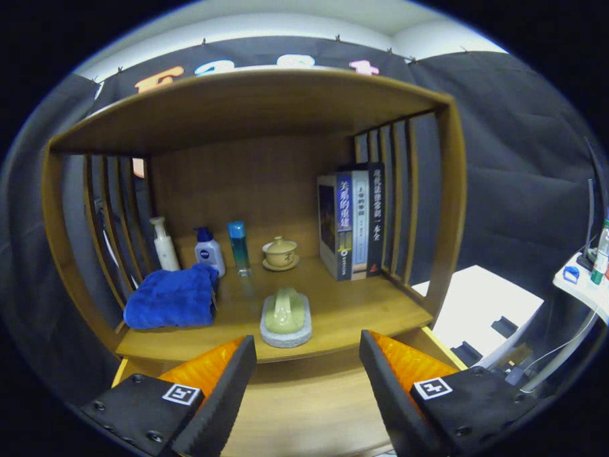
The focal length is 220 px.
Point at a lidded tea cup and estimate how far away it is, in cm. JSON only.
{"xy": [279, 254], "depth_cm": 51.1}
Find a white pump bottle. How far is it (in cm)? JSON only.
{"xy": [164, 244], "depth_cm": 44.1}
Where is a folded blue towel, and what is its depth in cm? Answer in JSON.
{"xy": [173, 297], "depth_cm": 31.0}
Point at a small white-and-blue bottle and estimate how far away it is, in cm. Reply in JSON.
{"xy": [208, 253], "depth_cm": 48.1}
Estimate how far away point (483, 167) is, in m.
0.800
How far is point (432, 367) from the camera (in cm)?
8.1
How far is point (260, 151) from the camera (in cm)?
49.5
